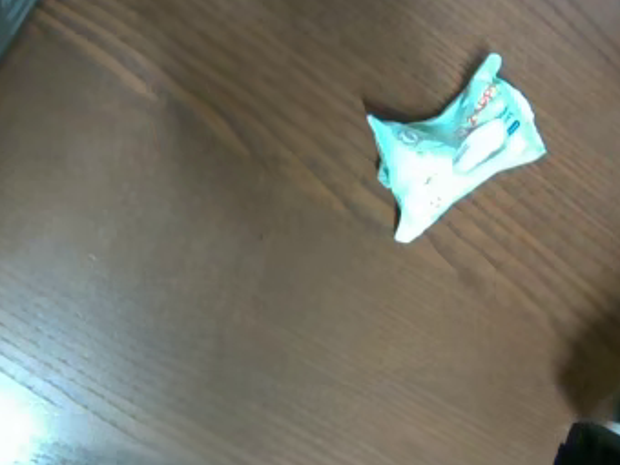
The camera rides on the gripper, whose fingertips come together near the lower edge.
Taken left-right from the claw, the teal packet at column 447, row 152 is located eleven centimetres right.
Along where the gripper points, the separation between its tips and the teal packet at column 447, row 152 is twenty-eight centimetres.
